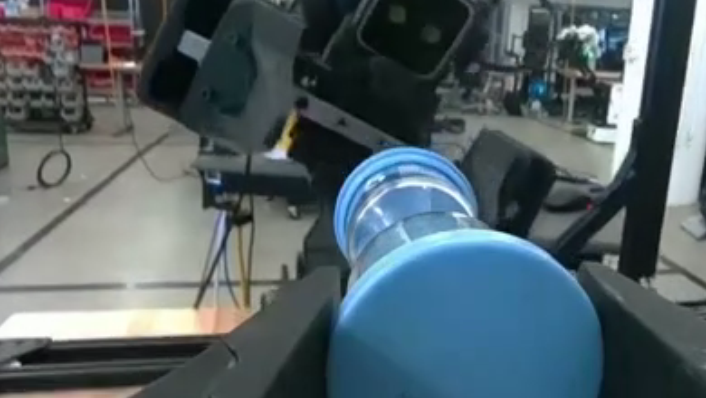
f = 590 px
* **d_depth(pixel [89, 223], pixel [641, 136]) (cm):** 302.3
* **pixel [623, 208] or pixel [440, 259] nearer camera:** pixel [440, 259]
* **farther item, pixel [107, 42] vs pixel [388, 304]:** pixel [107, 42]
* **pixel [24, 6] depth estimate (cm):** 479.7
